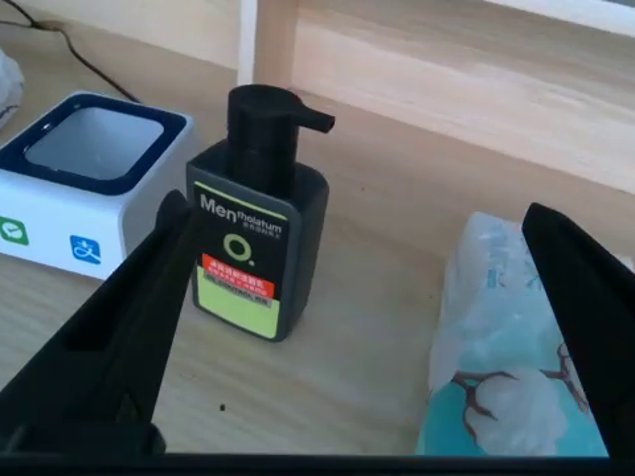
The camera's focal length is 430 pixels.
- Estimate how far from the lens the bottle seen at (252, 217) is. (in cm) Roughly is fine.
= 21
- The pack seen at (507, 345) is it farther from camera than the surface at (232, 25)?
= No.
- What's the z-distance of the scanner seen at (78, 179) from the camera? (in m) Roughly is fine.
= 0.25
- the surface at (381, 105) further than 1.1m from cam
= No.
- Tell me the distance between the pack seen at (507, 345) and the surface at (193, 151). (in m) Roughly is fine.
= 0.24
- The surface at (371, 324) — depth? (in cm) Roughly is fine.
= 28
